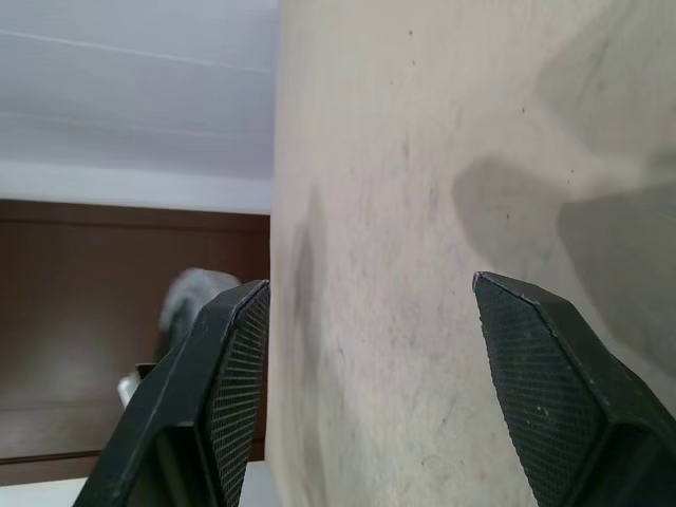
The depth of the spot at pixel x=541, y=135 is 108 millimeters.
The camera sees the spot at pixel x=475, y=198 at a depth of 136 millimeters.
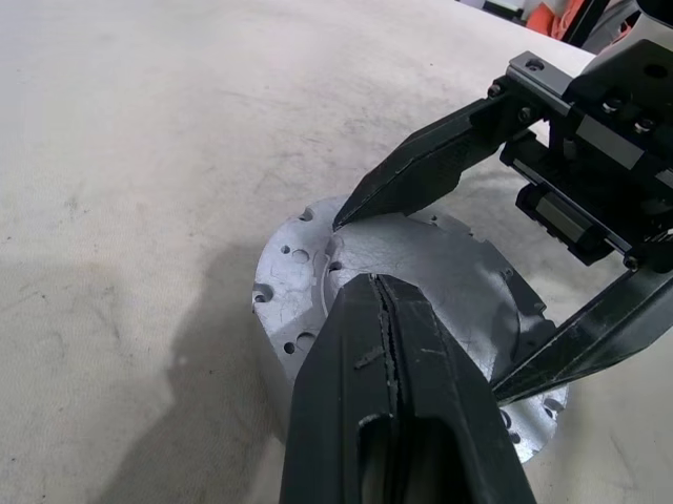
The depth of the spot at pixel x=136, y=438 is 109 millimeters.
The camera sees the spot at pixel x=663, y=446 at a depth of 146 millimeters.
